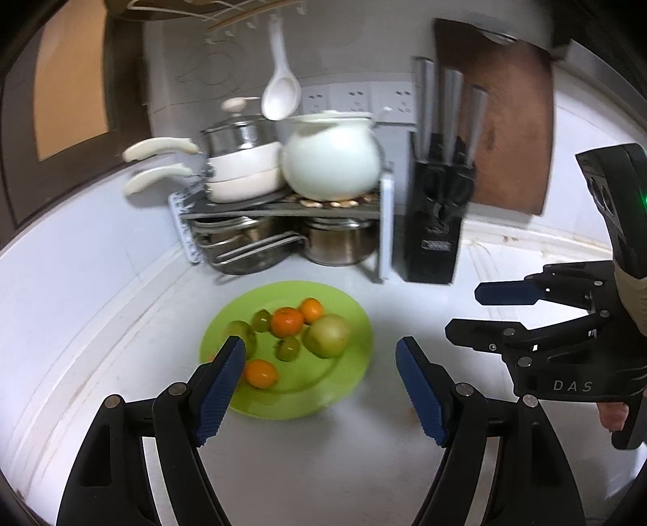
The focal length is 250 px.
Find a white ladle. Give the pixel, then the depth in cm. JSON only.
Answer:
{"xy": [280, 89], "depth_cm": 34.1}

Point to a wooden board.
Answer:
(509, 121)

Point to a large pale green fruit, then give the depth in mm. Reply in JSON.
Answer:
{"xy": [327, 334], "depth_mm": 264}

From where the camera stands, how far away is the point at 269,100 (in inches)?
13.75

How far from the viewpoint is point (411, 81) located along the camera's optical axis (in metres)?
0.349

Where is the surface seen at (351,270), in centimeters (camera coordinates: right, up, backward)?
(5.4, 0.7, -43.7)

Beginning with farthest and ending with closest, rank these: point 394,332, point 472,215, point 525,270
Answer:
point 472,215
point 525,270
point 394,332

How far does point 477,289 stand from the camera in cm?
17.0

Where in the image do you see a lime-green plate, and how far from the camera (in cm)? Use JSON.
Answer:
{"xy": [347, 388], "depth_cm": 23.5}

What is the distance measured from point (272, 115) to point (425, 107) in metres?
0.254

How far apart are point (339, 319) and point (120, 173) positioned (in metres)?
0.440

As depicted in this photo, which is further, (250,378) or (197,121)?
(197,121)

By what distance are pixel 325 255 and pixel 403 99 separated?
13.69 inches

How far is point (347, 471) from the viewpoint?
17.6cm

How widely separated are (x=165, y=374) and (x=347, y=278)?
32.5 centimetres

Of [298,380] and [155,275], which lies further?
[155,275]

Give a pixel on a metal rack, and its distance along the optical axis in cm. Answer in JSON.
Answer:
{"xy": [282, 208], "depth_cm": 36.3}

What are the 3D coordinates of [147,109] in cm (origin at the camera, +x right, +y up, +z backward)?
(-38.0, 36.3, -35.3)

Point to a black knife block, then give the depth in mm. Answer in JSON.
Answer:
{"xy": [438, 218], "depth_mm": 327}

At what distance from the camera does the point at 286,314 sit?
1.000 feet

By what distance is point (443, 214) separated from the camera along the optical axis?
319 millimetres

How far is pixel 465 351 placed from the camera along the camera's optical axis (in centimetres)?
27.0

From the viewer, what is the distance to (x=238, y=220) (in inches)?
15.04
